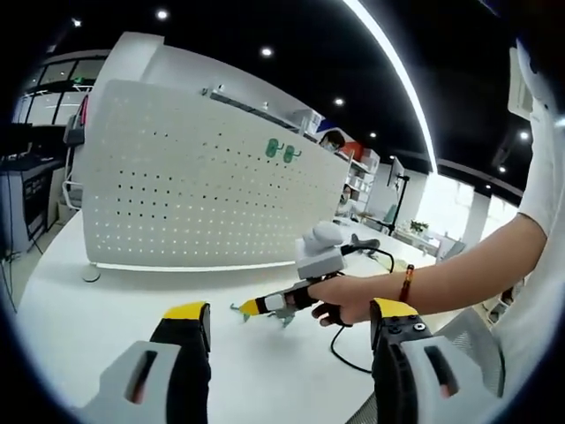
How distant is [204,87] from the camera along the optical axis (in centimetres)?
205.0

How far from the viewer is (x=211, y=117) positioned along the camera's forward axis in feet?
0.989

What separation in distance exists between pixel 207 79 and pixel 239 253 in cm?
283.2

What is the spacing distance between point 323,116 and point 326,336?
13.809 feet

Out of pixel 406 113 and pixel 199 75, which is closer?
pixel 199 75

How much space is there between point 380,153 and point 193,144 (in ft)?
18.766

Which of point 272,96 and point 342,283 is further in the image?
point 272,96

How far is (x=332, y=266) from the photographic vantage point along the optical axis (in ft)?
0.782

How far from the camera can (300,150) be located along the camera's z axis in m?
0.460

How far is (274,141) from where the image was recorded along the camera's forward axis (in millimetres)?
406

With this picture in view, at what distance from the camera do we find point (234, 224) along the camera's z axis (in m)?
0.418

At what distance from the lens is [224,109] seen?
0.309 meters

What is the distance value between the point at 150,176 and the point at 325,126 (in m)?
4.127

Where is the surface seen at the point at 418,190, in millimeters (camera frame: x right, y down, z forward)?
(3906, -766, 4491)

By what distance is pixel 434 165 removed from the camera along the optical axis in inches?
137.37

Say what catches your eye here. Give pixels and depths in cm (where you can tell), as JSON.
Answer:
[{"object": "black cable", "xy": [334, 351]}, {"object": "white pegboard mounting plate", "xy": [194, 185], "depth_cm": 33.2}]

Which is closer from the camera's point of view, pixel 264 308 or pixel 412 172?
pixel 264 308

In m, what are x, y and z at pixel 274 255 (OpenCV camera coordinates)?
(-0.038, 0.114, 0.533)
